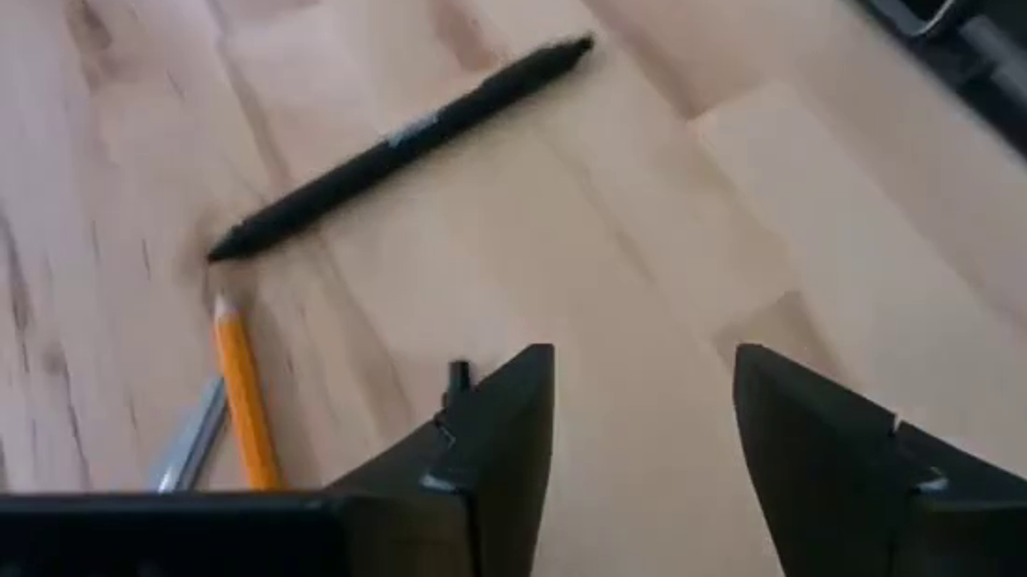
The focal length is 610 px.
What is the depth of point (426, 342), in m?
0.174
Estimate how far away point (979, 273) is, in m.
0.190
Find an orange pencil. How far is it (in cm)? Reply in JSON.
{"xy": [251, 426], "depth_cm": 15.7}
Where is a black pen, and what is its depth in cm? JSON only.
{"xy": [549, 62], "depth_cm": 21.4}
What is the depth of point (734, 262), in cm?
18.9
